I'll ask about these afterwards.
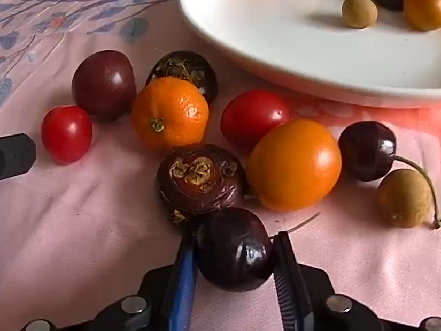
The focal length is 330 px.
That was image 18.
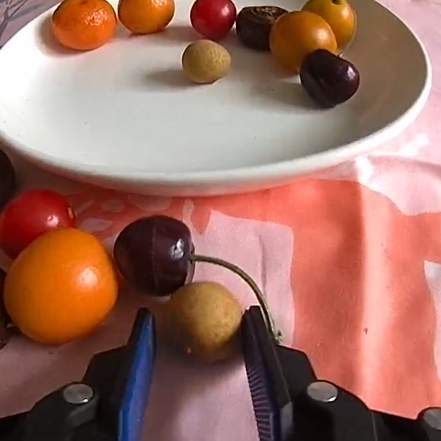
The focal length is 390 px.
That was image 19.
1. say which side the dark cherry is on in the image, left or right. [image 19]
Left
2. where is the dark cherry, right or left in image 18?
Right
